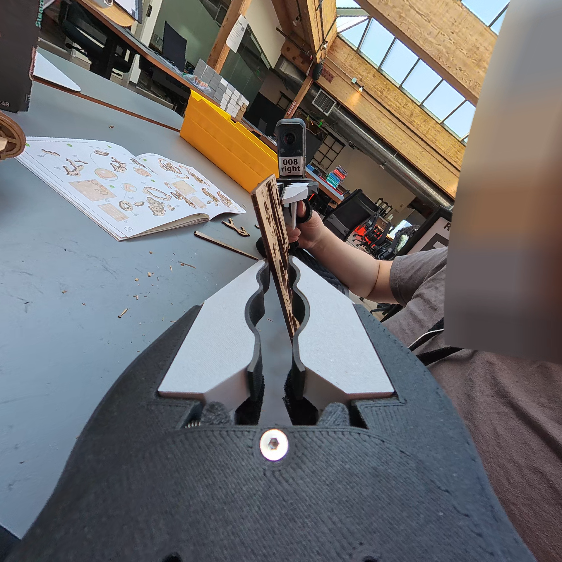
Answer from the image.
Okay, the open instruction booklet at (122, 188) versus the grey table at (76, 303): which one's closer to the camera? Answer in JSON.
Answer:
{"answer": "grey table"}
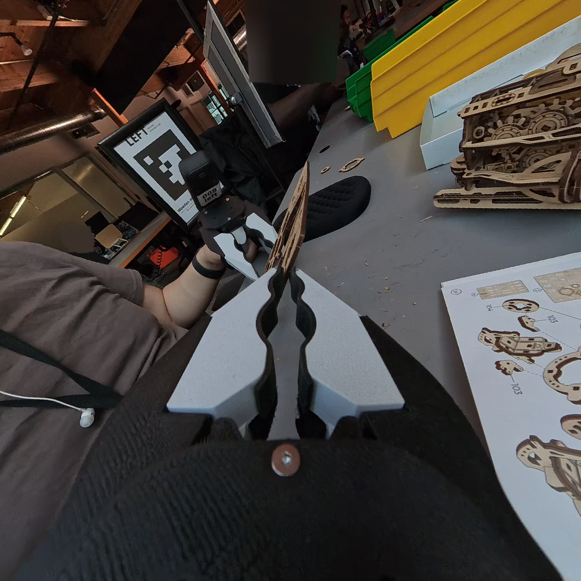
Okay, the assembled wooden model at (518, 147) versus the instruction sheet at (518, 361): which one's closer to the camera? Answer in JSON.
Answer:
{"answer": "instruction sheet"}
